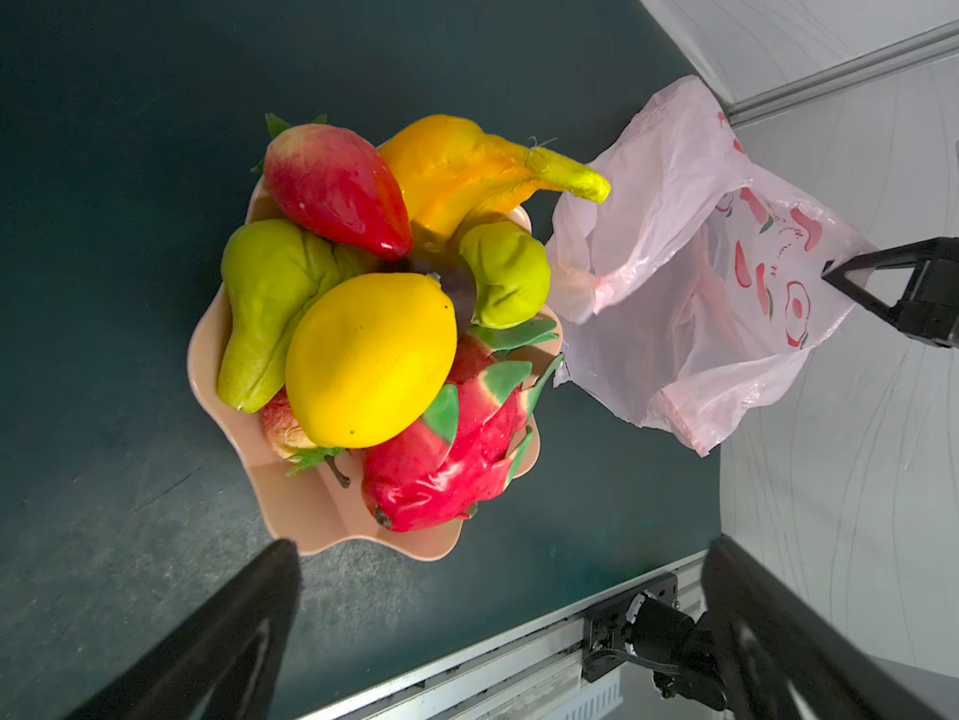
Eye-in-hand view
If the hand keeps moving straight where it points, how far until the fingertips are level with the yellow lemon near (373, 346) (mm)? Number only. 93
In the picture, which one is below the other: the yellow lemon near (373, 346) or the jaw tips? the jaw tips
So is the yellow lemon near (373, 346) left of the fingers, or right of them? left
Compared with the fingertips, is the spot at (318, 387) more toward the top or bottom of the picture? top
